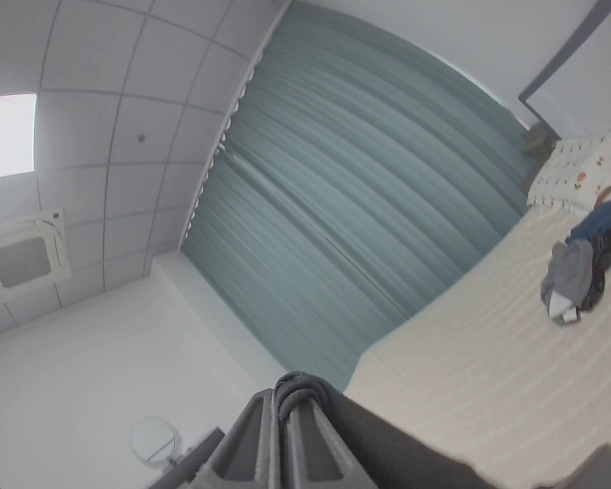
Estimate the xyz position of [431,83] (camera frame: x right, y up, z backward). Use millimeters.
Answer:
(958, 1195, -1474)

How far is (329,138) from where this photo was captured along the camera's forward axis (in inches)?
75.58

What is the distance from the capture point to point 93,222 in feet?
5.658

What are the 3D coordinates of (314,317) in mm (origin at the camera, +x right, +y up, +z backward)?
(101, -750, -2363)

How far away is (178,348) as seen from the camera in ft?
7.972

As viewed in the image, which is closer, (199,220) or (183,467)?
(183,467)

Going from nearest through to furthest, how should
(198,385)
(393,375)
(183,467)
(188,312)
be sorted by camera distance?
(393,375), (183,467), (198,385), (188,312)

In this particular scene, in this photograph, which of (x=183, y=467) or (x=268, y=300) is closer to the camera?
(x=183, y=467)

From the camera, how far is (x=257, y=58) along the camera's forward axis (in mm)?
1969

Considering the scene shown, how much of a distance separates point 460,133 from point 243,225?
2.166m

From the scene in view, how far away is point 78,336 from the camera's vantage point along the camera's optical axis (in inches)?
70.26

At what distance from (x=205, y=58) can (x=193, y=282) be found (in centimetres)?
259.3

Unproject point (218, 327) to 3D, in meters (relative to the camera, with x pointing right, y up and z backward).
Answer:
(-1.063, -1.024, -2.650)

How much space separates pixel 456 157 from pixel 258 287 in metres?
2.274

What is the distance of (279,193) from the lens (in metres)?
2.247

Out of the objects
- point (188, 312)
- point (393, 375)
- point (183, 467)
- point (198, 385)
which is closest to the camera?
point (393, 375)

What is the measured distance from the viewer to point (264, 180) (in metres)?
2.289

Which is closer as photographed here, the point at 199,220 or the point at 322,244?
the point at 322,244

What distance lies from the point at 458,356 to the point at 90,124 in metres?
2.603

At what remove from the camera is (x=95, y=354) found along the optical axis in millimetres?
1792

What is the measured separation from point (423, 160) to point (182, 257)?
3.126 m

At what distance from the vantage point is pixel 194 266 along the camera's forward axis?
311.4 centimetres

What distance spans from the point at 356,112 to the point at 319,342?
2210 millimetres
